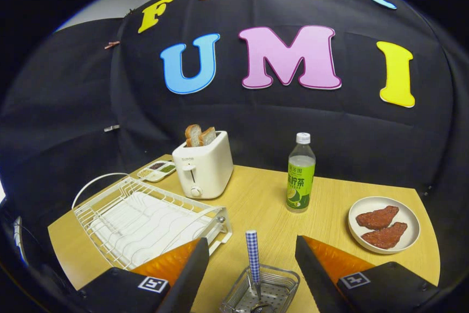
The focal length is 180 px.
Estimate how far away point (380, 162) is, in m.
0.535
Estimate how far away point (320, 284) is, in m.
0.079
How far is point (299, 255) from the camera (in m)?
0.128
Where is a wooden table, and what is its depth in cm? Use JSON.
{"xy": [248, 204], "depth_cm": 44.7}
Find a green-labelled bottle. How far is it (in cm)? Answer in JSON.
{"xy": [301, 176], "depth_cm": 35.1}
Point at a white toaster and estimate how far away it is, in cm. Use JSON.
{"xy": [203, 168], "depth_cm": 42.2}
